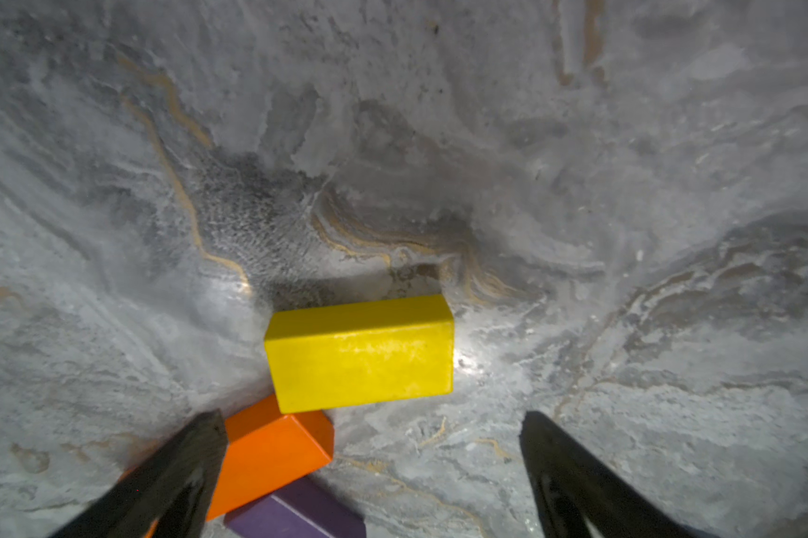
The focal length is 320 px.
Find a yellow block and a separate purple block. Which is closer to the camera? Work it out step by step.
Yellow block: at (371, 351), depth ~ 10.0 cm
Separate purple block: at (296, 519), depth ~ 13.0 cm
Compare the depths: 10.0 < 13.0
Closer: yellow block
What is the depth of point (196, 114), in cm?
8.7
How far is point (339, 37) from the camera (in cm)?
8.2
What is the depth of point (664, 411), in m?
0.14
